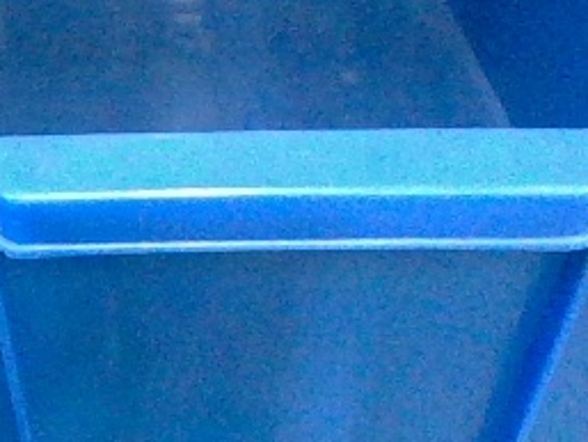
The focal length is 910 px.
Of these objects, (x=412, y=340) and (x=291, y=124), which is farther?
(x=291, y=124)

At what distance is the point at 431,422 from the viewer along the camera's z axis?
24.6cm

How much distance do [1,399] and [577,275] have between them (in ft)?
0.466

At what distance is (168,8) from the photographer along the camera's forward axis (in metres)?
0.603

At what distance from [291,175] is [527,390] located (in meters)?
0.096

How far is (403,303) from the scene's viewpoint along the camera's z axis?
21.3 cm

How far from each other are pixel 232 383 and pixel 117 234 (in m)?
0.069

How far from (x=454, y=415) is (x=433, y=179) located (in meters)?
0.091

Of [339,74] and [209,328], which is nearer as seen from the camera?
[209,328]

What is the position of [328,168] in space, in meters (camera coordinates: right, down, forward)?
(0.006, -0.010, 0.178)

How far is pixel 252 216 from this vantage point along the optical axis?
0.174 metres

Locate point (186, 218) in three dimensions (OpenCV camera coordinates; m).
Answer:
(-0.021, 0.000, 0.173)

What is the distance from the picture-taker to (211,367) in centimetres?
22.3

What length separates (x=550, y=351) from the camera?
8.71 inches

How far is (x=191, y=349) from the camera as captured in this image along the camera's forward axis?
0.713 ft

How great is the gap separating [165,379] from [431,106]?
335 mm

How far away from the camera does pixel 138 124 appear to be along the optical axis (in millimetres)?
500

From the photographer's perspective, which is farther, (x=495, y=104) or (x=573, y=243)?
(x=495, y=104)

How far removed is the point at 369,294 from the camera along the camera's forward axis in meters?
0.210

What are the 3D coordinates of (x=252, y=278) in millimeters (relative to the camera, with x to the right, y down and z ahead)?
(-9, 13, 202)

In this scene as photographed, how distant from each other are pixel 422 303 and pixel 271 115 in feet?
1.027
